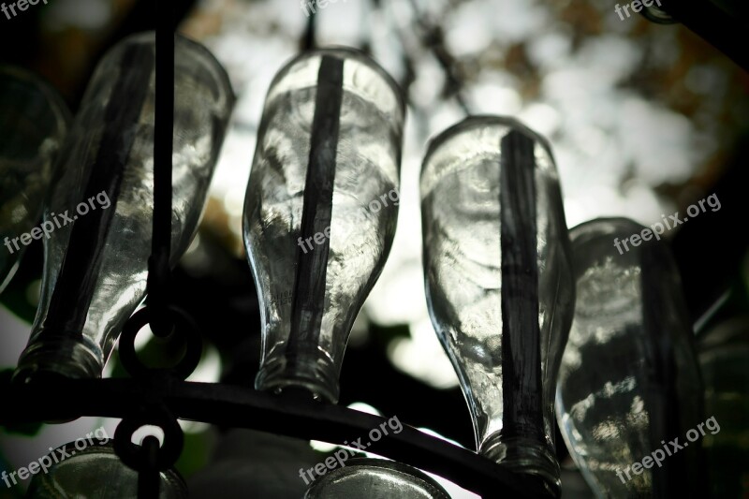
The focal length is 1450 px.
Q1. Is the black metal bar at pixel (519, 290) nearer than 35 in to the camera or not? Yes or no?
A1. Yes.

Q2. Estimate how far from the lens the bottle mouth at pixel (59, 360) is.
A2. 61.6 cm.

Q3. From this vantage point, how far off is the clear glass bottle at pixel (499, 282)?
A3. 70.7 cm.

